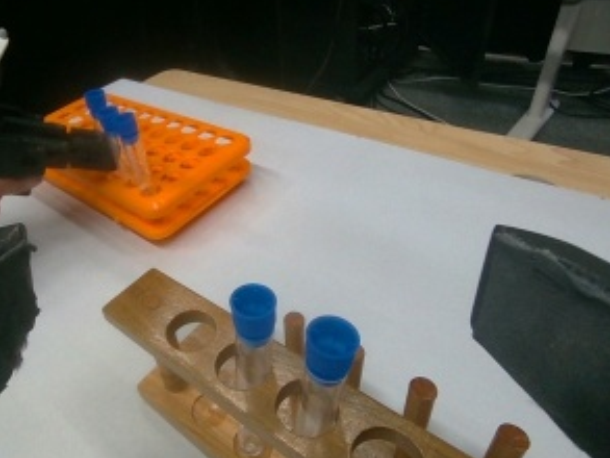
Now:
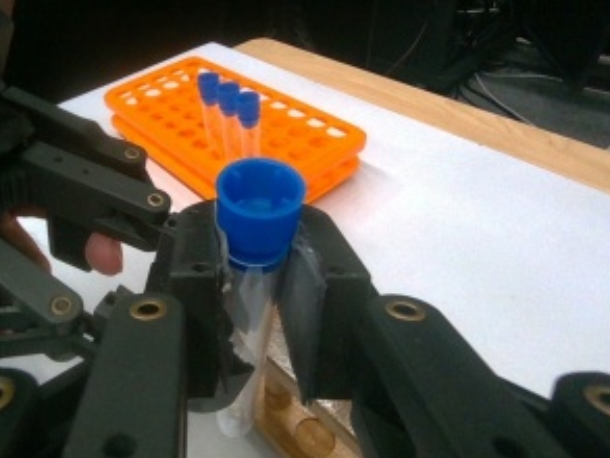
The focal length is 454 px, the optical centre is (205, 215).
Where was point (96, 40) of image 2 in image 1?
[21, 92]
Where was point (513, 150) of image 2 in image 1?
[390, 139]
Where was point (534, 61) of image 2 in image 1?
[436, 65]
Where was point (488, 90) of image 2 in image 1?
[401, 96]
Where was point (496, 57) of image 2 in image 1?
[403, 65]
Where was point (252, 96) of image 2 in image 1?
[130, 115]
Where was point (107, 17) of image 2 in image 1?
[29, 69]
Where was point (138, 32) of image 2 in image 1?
[62, 79]
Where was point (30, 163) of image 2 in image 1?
moved
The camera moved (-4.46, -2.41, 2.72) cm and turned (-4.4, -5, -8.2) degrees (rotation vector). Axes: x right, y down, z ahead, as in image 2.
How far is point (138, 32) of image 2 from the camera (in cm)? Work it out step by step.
In image 1: (62, 79)
Lens distortion: small
With the camera's turn undone = (62, 79) rotated by (4.4, 5, 8.2) degrees = (124, 27)
Parallax in x = 124 − 138 = -14 px
Pixels from centre = 124 − 205 = -81 px
Depth = (focal length × move right − pixels from centre × move ahead) / parallax = (454 × (-4.46) − (-81) × 2.72) / (-14) = (-2024.84 − (-220.32)) / (-14) = -1804.52 / (-14) = 128.9 cm
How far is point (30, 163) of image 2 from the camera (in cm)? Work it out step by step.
In image 1: it moved, so can't triangulate
Depth by eye ≈ 14.6 cm
